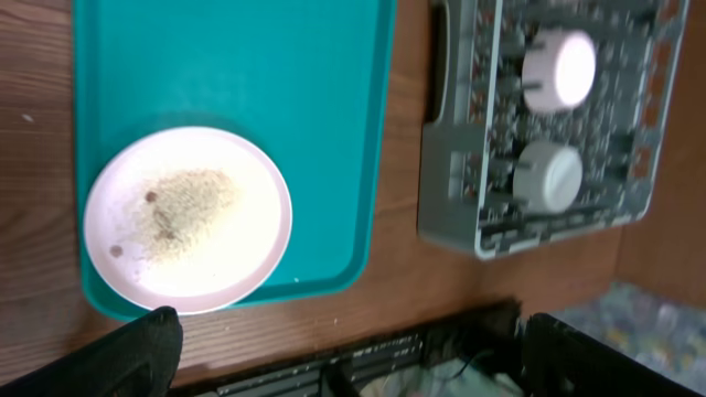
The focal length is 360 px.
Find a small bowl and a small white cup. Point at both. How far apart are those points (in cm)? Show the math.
Small bowl: at (188, 215), depth ≈ 34.2 cm
Small white cup: at (547, 176), depth ≈ 50.6 cm
Gap across the image ≈ 43.6 cm
Depth gap = 50.6 - 34.2 = 16.4 cm
Total distance = sqrt(gap across the image^2 + depth gap^2) = sqrt(43.6^2 + 16.4^2) = 46.6 cm
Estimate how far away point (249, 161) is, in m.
0.372
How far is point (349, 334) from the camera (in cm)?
49.5
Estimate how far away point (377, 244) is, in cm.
49.1
